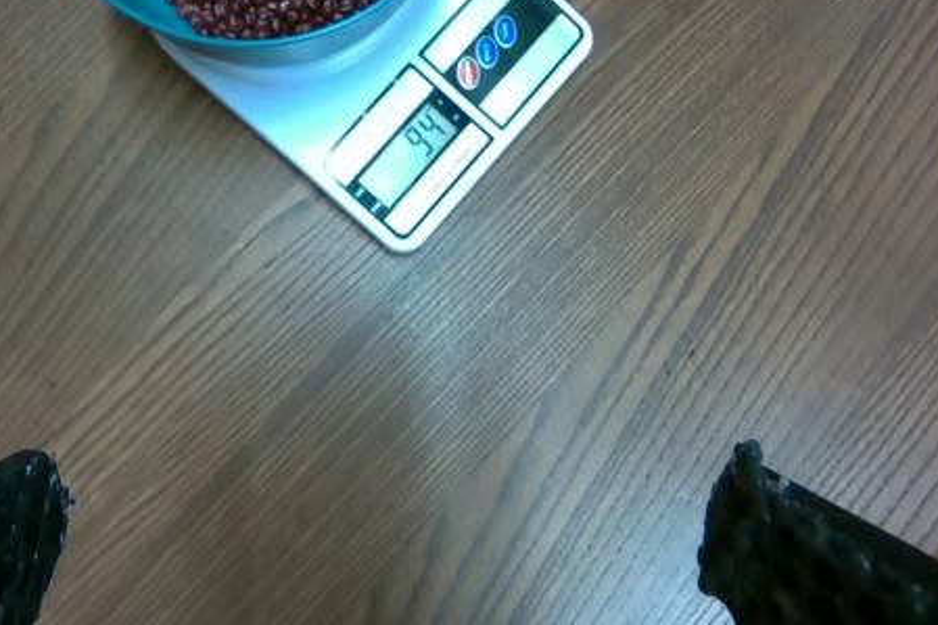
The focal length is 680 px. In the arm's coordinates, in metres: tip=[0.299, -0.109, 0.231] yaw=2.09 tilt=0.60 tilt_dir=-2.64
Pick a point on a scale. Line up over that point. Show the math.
Scale: pixel (395, 116)
Going straight down, the gripper lands at: (387, 392)
Error right in the image: about 0.001 m
Error up in the image: about 0.132 m
Image right, in the arm's axes = (cos(yaw), sin(yaw)) = (cos(2.09), sin(2.09)) = (-0.496, 0.868)
Image up, in the arm's axes = (-sin(yaw), cos(yaw)) = (-0.868, -0.496)
Move = error right * image right + error up * image up = 0.001 * (-0.496, 0.868) + 0.132 * (-0.868, -0.496) = (-0.115, -0.065) m
Target = tip + move = (0.299, -0.109) + (-0.115, -0.065) = (0.184, -0.174) m
Distance to move = sqrt((-0.115)^2 + (-0.065)^2) = 0.132 m
Lined up already (within 0.02 m)? 0.132 >= 0.02, so no
